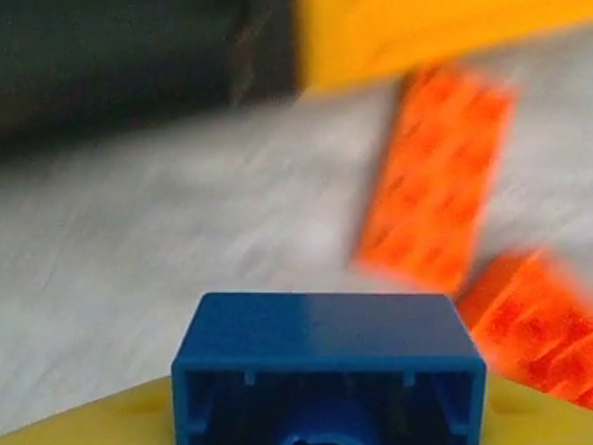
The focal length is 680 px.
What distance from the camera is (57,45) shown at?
0.183 meters

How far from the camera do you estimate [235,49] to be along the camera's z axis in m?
0.150

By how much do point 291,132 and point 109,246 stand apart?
0.060 metres

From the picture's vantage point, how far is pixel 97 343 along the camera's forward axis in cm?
18.7

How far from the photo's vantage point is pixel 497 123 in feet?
0.643

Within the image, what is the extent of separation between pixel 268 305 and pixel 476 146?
12.4 centimetres

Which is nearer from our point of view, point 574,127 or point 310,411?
point 310,411

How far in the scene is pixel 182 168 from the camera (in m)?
0.191

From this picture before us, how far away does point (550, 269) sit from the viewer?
7.30 inches

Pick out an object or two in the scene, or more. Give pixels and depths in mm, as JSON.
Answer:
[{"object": "black bin", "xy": [12, 89], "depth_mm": 143}, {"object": "blue lego", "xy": [324, 366], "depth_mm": 71}, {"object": "desk", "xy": [99, 262], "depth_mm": 187}]

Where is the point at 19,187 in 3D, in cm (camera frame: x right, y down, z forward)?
(-7.4, -0.9, 18.3)

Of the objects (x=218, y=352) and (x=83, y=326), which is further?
(x=83, y=326)

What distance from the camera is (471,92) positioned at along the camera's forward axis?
19.5 centimetres

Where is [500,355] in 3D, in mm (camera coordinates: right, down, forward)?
(55, 36, 186)

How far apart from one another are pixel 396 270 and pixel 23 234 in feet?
0.334

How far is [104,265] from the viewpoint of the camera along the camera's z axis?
187 mm

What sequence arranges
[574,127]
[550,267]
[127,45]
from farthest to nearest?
[574,127]
[550,267]
[127,45]

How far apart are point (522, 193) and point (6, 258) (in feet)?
0.494
